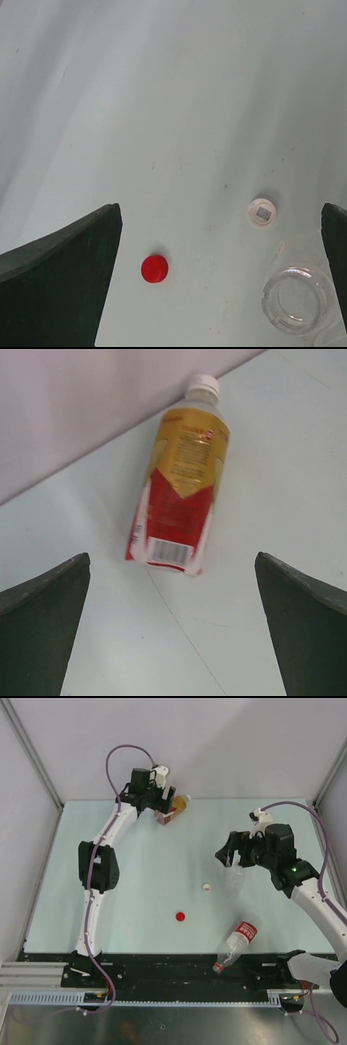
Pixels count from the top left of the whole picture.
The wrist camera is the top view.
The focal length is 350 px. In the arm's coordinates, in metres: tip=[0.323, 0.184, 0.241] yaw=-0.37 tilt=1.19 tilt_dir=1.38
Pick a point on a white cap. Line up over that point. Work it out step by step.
White cap: pixel (262, 211)
Going straight down, the gripper lands at: (312, 241)
Offset right in the picture ≈ -0.051 m
Offset up in the picture ≈ 0.033 m
Picture right, in the arm's axes = (cos(yaw), sin(yaw)) = (cos(-0.37), sin(-0.37)) = (0.932, -0.362)
Picture up, in the arm's axes = (-sin(yaw), cos(yaw)) = (0.362, 0.932)
Move = offset right * picture right + offset up * picture up = -0.051 * (0.932, -0.362) + 0.033 * (0.362, 0.932) = (-0.036, 0.049) m
Goal = tip + move = (0.323, 0.184) + (-0.036, 0.049) = (0.287, 0.233) m
Length of the move = sqrt((-0.036)^2 + 0.049^2) = 0.061 m
Lined up to begin with (within 0.02 m)? 0.061 >= 0.02, so no
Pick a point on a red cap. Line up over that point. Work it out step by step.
Red cap: pixel (154, 267)
Going straight down, the gripper lands at: (312, 241)
Offset right in the picture ≈ -0.184 m
Offset up in the picture ≈ -0.025 m
Picture right, in the arm's axes = (cos(yaw), sin(yaw)) = (cos(-0.37), sin(-0.37)) = (0.932, -0.362)
Picture up, in the arm's axes = (-sin(yaw), cos(yaw)) = (0.362, 0.932)
Move = offset right * picture right + offset up * picture up = -0.184 * (0.932, -0.362) + (-0.025) * (0.362, 0.932) = (-0.181, 0.043) m
Goal = tip + move = (0.323, 0.184) + (-0.181, 0.043) = (0.142, 0.227) m
Length of the move = sqrt((-0.181)^2 + 0.043^2) = 0.186 m
Lined up to begin with (within 0.02 m)? 0.186 >= 0.02, so no
